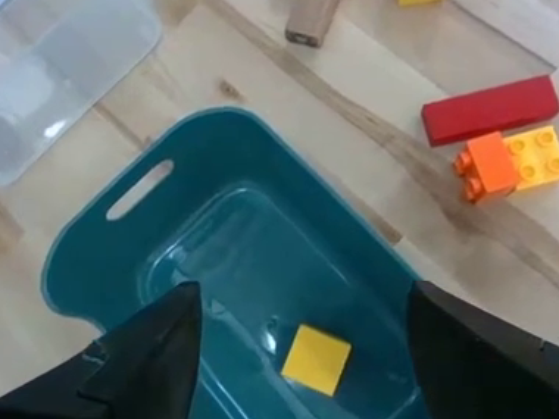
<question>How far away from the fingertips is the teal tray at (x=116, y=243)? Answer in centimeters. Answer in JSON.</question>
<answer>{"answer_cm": 19.8}</answer>
